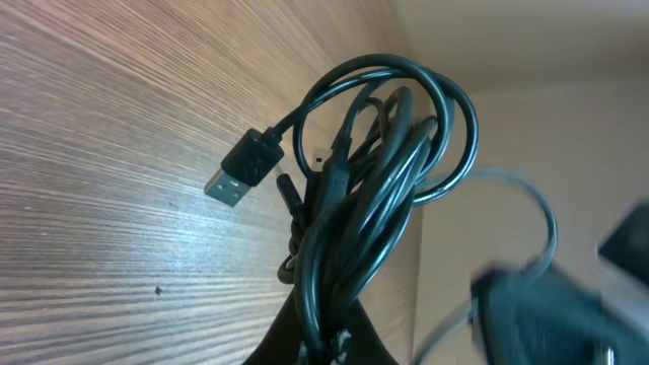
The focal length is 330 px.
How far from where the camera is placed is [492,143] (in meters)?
0.876

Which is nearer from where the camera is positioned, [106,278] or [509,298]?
[509,298]

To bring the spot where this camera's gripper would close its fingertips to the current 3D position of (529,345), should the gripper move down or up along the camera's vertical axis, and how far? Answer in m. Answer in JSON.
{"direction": "down", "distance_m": 0.037}

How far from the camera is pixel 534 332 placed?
14.1 centimetres

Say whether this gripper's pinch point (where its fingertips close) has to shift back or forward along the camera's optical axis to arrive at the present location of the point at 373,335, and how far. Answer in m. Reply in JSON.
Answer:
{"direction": "back", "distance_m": 0.031}

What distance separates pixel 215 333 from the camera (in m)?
0.270

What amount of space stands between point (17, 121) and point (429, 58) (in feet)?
2.670

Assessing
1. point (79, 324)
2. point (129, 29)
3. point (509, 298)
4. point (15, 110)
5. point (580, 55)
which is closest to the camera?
point (509, 298)

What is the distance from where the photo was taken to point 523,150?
33.01 inches

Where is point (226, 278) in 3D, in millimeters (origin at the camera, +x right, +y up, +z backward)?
(-84, -81, -280)

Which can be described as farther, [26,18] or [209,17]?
[209,17]

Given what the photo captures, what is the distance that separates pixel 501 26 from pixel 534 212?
442mm

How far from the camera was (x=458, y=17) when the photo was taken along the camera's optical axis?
661 mm

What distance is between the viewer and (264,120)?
31.9cm

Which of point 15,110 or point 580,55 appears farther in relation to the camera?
point 580,55

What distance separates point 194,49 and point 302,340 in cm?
24.3

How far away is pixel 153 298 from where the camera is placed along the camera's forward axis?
0.222 meters

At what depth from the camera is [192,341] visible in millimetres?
250

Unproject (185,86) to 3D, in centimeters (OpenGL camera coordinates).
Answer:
(-10.3, 7.1, -23.9)

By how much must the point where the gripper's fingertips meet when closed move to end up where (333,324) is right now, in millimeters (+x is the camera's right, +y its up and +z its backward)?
(3, 2, 21)

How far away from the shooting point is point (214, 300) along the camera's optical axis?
0.883 feet

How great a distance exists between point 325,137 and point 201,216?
21.0cm

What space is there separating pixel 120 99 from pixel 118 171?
44 millimetres

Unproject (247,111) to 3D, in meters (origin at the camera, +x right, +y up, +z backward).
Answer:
(-0.070, 0.066, -0.299)

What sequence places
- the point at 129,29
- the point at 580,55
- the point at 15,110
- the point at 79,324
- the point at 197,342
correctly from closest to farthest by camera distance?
1. the point at 15,110
2. the point at 79,324
3. the point at 129,29
4. the point at 197,342
5. the point at 580,55

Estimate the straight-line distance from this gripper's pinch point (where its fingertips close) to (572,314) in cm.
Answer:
11.6

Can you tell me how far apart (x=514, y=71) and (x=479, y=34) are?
0.179 meters
